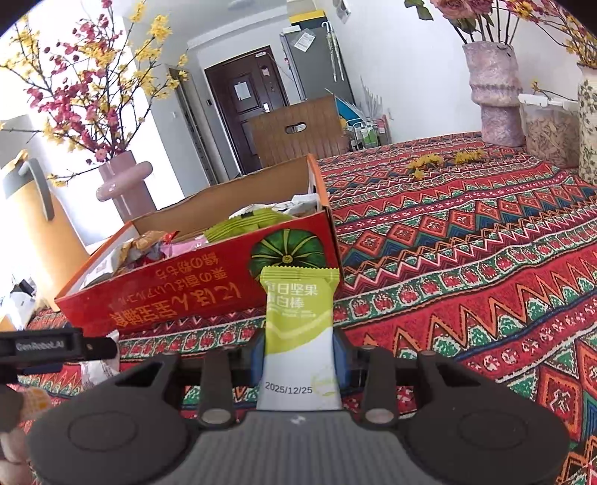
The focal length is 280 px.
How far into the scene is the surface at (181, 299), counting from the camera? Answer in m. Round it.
approximately 0.22 m
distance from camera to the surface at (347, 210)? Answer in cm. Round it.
approximately 35 cm
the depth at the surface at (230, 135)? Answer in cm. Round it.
approximately 430 cm
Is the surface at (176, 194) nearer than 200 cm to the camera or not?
no
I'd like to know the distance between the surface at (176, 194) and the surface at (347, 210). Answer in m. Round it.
approximately 2.78 m
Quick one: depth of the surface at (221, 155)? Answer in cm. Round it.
approximately 370 cm
